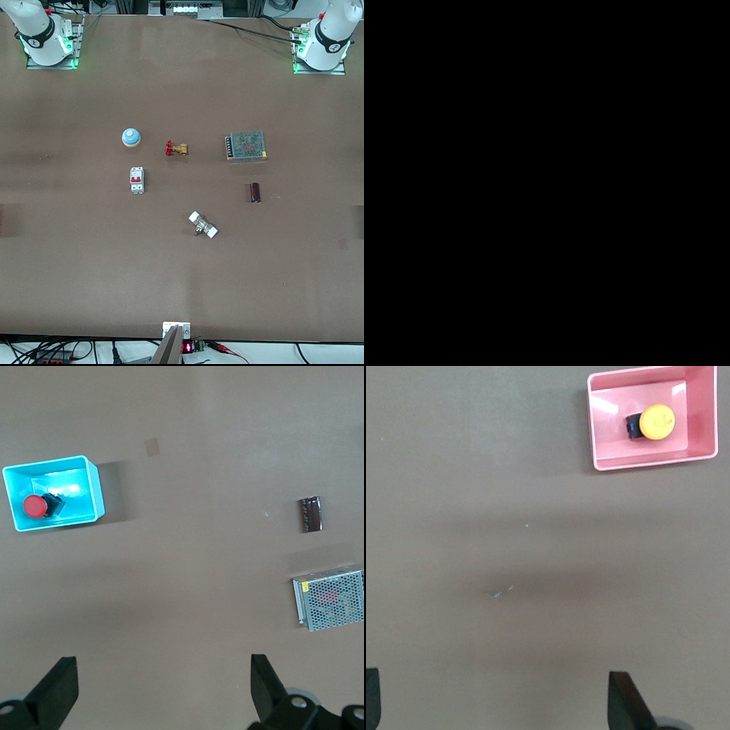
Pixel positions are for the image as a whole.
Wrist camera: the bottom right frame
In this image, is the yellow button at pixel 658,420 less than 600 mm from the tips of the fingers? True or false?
true
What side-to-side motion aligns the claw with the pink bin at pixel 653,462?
right 16.6 cm
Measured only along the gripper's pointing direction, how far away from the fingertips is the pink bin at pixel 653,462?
~30.7 cm
